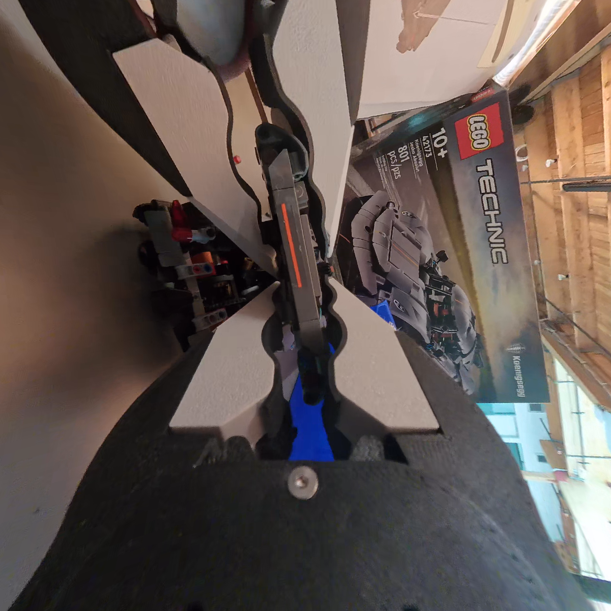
[request] Is the distance from the camera to the blue tray located at (311,430) greater than the distance to the partly built car chassis located at (192,261)?
A: No
B: Yes
[reply] B
[request] Tell me how far into the scene the spot at pixel (333,24) sits, measured from the camera.
A: 29.4 cm
B: 4.4 cm
C: 15.6 cm
D: 8.3 cm
[reply] D
[request] how far away is the spot at pixel (73,234) from the camera in this shot
A: 9.7 cm
B: 13.9 cm
[reply] B
[request] Along the viewing direction, how far away is the booklet located at (430,39)?
A: 20.5 cm
B: 32.3 cm
[reply] A
[request] Which of the spot at pixel (112,275) and the spot at pixel (171,0) is at the greater distance from the camera?
A: the spot at pixel (171,0)
B: the spot at pixel (112,275)
[reply] B
[request] Which lies at a shorter distance from the camera: the spot at pixel (48,72) or the spot at pixel (533,179)?
A: the spot at pixel (48,72)
B: the spot at pixel (533,179)
[reply] A
[request] Tell me the distance from the viewpoint to the spot at pixel (516,214).
A: 28.9 cm
B: 18.1 cm
[reply] A
